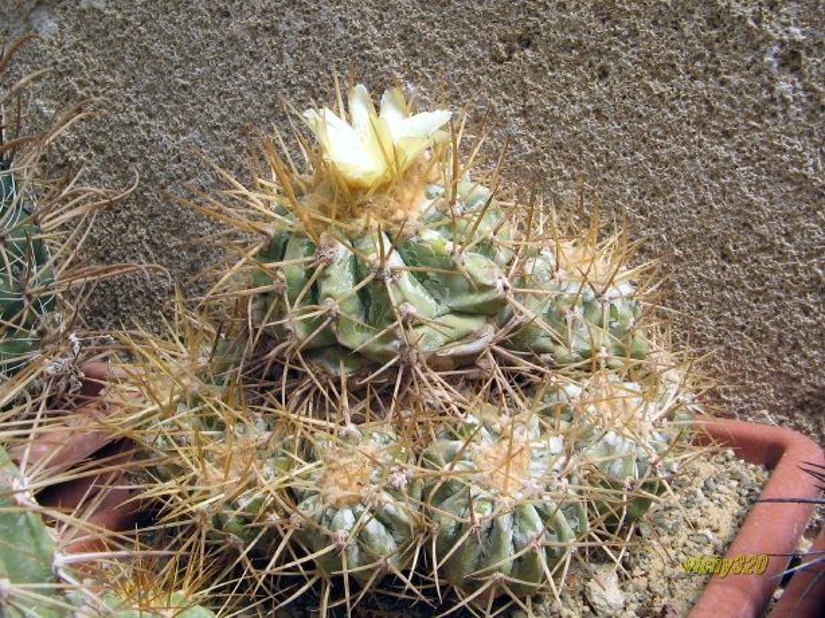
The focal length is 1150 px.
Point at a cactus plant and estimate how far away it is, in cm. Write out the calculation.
Location: (418, 254)
Edge pixels: (176, 198), (640, 323)
Size in the image = √((640 - 176)² + (323 - 198)²) = 481 px
Physical size ≈ 14.1 cm
Depth = focal length × physical size / size in the image = 1150 × 14.1 / 481 = 33.7 cm
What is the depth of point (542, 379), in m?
0.353
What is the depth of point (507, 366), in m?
0.360
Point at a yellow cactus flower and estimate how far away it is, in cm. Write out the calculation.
Location: (375, 137)
Edge pixels: (319, 141), (442, 130)
Size in the image = √((442 - 319)² + (141 - 130)²) = 123 px
Physical size ≈ 3.6 cm
Depth = focal length × physical size / size in the image = 1150 × 3.6 / 123 = 33.7 cm
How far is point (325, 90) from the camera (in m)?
0.438
